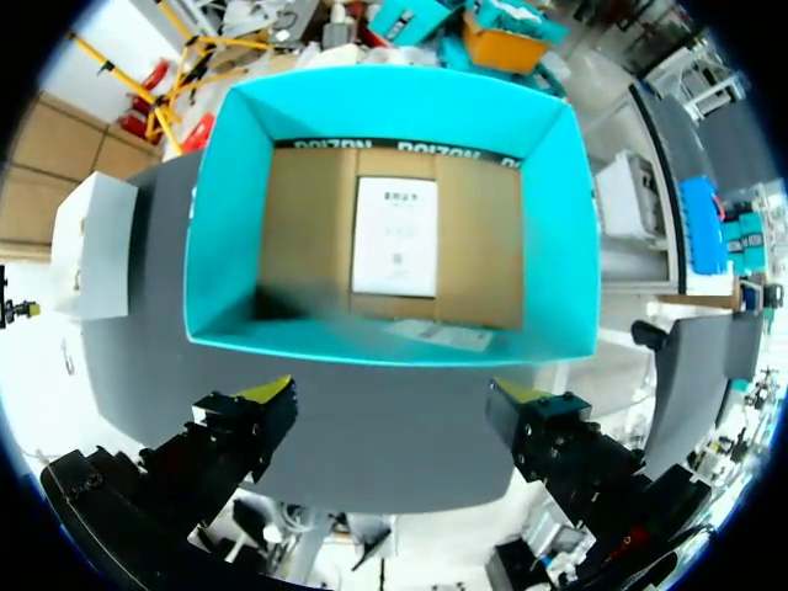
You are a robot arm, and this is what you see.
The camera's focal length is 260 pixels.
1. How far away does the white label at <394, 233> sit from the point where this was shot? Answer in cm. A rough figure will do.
approx. 35 centimetres
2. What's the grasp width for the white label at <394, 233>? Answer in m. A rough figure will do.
approx. 0.11 metres
